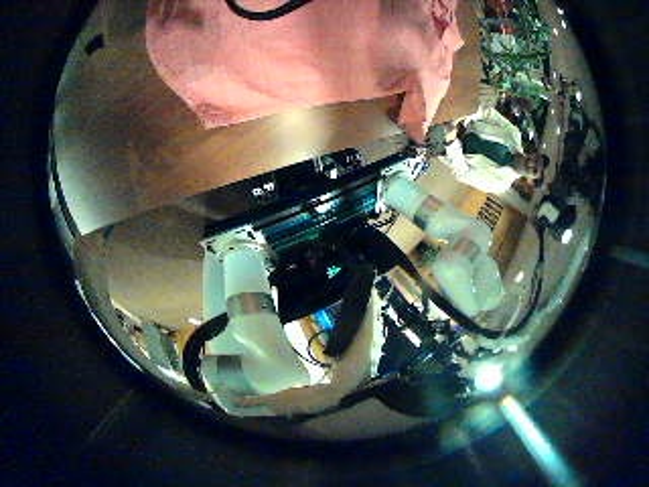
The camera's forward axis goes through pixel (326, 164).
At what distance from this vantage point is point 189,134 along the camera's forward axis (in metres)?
0.143

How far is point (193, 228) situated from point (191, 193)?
1165 mm

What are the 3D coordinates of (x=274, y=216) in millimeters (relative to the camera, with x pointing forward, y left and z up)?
(310, 112, -111)

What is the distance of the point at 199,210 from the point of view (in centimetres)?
84.9

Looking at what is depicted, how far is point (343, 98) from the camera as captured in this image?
214mm

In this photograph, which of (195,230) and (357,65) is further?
(195,230)

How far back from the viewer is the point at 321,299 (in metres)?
0.295

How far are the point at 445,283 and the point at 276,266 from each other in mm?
413

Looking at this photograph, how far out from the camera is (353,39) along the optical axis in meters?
0.178

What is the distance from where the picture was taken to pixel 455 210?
29.1cm

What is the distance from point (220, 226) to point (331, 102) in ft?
1.116

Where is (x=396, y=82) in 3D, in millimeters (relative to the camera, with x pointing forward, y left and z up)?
(239, -125, 147)

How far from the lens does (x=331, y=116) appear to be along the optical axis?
219mm

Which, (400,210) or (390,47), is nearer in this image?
(390,47)

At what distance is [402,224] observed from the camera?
2.296m

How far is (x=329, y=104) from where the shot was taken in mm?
210

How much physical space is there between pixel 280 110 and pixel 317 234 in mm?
336

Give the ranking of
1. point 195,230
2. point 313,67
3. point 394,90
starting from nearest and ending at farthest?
point 313,67 → point 394,90 → point 195,230

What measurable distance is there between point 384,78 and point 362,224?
416 mm

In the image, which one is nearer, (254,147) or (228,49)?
(228,49)

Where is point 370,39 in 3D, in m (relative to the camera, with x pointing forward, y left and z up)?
(0.187, -0.066, 0.190)

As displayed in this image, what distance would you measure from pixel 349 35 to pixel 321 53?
0.176 feet

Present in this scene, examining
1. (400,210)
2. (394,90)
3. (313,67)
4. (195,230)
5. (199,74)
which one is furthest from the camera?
(195,230)
